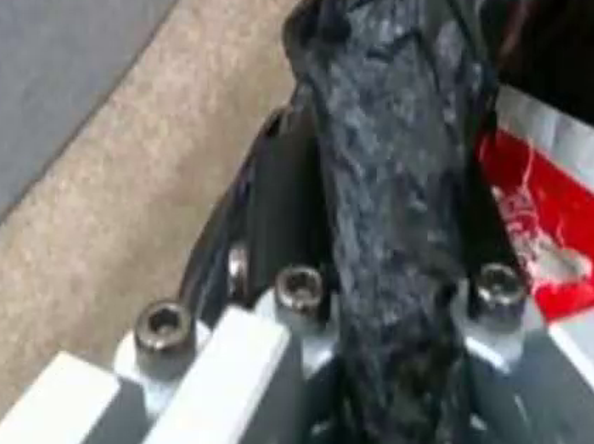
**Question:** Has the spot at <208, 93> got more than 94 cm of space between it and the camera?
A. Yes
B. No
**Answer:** B.

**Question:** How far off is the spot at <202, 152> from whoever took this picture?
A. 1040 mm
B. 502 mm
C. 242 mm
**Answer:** B.

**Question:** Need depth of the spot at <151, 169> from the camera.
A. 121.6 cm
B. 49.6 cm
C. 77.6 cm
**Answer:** B.

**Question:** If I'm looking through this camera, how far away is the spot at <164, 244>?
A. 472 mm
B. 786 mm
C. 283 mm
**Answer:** A.

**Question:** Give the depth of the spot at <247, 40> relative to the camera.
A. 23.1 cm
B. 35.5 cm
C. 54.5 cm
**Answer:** C.

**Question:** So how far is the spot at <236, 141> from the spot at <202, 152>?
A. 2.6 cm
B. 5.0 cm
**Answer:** A.

